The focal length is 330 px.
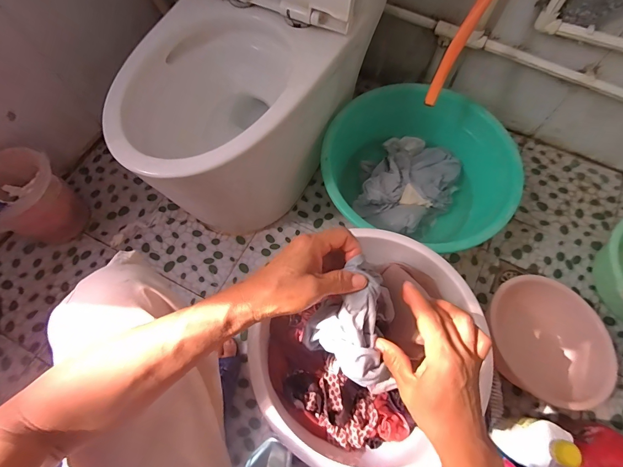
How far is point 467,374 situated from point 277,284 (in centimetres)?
19.4

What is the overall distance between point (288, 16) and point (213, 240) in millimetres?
545

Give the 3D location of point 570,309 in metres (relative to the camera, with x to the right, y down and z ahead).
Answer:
(0.575, 0.169, 0.726)

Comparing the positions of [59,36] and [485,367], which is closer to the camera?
[485,367]

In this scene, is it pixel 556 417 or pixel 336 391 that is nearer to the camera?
pixel 336 391

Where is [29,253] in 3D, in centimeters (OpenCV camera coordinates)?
(-69.0, 4.9, 80.1)

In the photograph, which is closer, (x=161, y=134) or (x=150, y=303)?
(x=150, y=303)

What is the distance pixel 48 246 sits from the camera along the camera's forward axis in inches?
31.44

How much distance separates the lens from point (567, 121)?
34.55 inches

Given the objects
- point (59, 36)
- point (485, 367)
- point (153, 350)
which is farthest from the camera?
point (59, 36)

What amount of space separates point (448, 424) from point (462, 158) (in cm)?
75.1

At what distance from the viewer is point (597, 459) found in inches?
21.65

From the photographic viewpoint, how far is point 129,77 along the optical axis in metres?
0.600

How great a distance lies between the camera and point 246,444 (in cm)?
68.5

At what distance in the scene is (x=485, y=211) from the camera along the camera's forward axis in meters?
0.775

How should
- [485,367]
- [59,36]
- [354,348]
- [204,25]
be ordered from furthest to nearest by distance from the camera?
[59,36] > [204,25] > [485,367] > [354,348]

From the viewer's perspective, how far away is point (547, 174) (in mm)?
922

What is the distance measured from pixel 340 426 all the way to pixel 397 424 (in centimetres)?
8.4

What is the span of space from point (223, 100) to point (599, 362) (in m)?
0.995

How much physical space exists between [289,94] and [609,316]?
2.935 ft

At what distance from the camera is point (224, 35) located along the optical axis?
0.705 metres

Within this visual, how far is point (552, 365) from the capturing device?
2.434 feet

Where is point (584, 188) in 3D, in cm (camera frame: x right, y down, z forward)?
(74.8, -12.5, 89.8)
